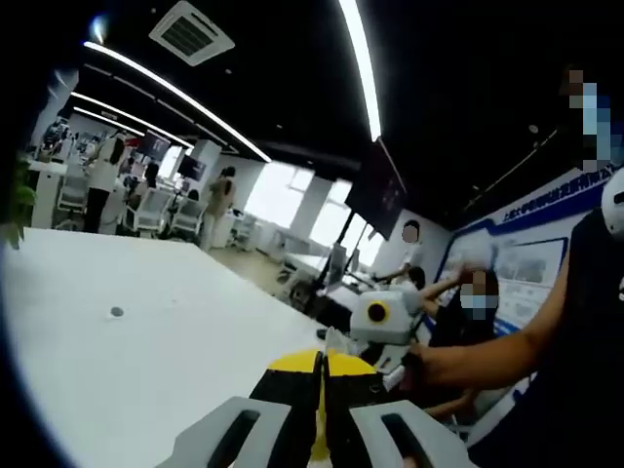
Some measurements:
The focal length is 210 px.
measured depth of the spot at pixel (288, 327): 0.71m
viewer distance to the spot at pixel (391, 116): 2.06m
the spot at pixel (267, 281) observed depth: 3.27m
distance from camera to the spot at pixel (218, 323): 0.54m
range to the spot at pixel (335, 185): 4.73m
